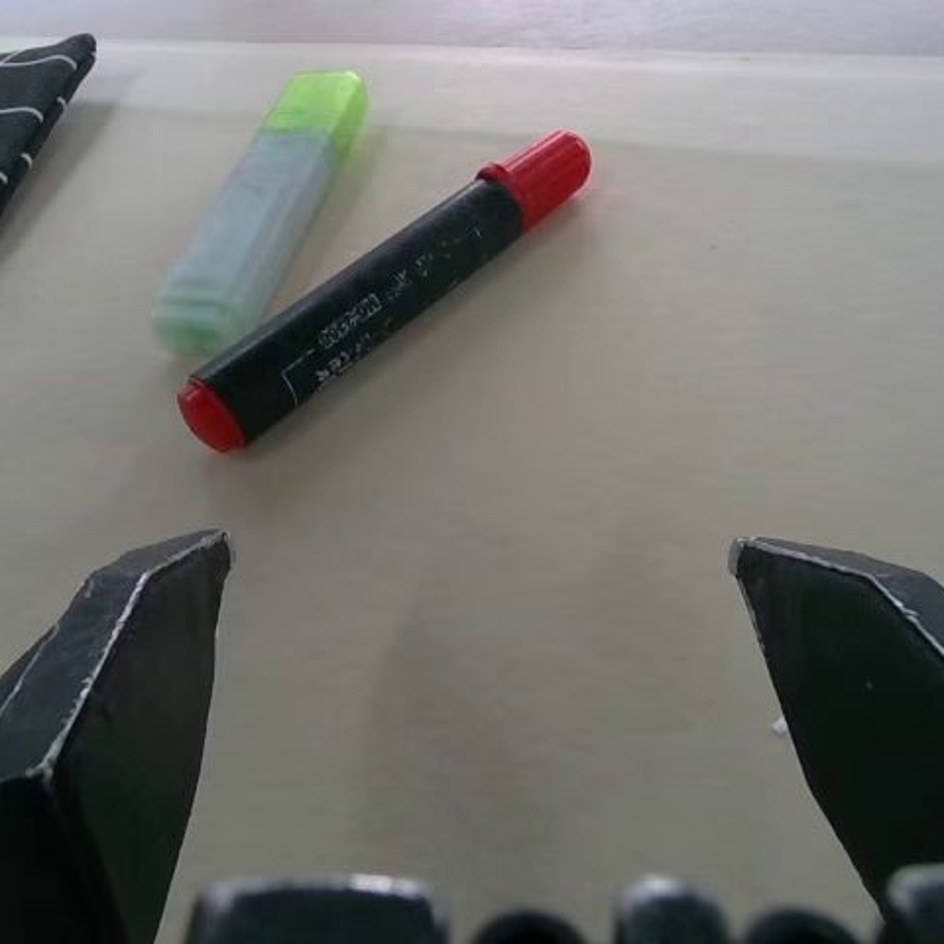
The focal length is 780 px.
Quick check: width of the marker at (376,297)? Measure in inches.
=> 0.7
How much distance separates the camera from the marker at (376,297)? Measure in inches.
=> 6.8
